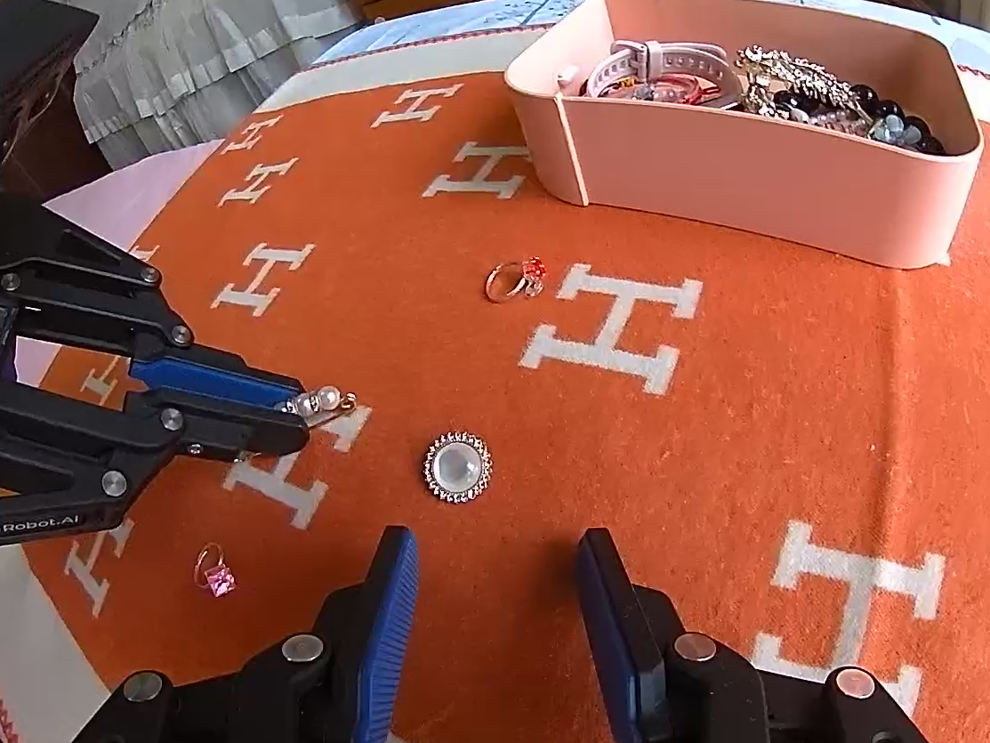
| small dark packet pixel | Not found |
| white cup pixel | White cup not visible |
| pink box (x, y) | x=765, y=192 |
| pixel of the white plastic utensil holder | Not in the image |
